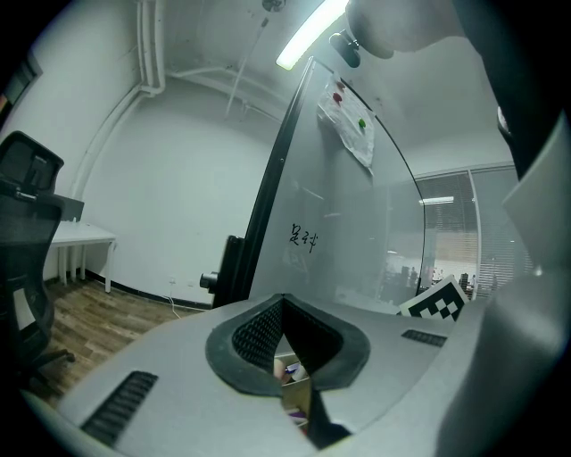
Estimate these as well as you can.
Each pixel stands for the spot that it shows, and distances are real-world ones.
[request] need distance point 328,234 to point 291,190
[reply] 93 mm
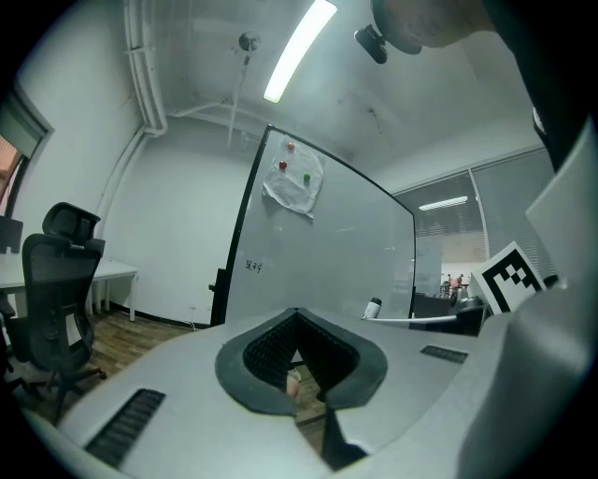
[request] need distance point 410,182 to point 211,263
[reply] 3031 mm
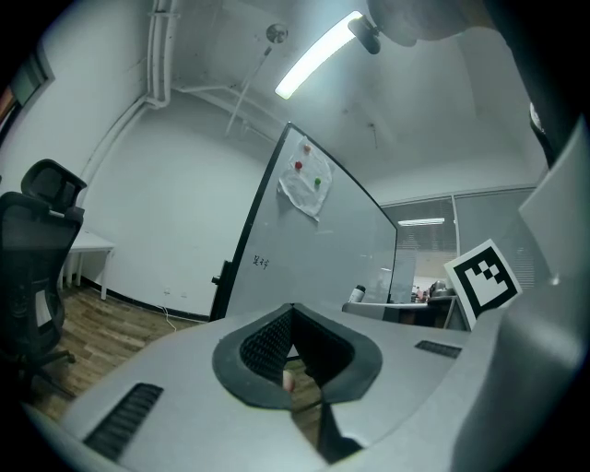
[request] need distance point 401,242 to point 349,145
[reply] 2069 mm
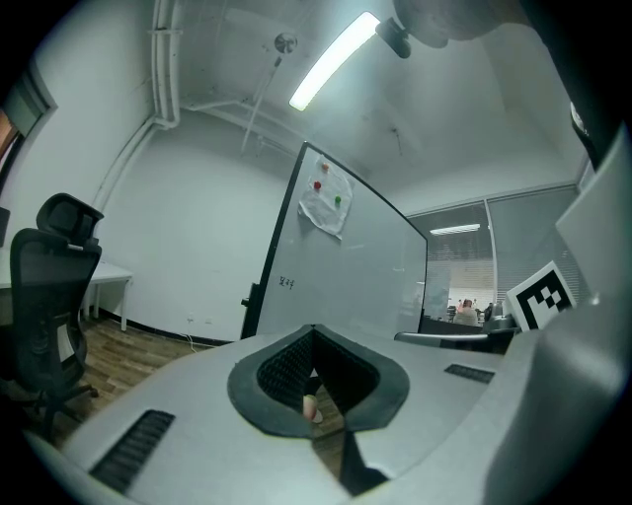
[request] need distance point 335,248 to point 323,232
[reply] 76 mm
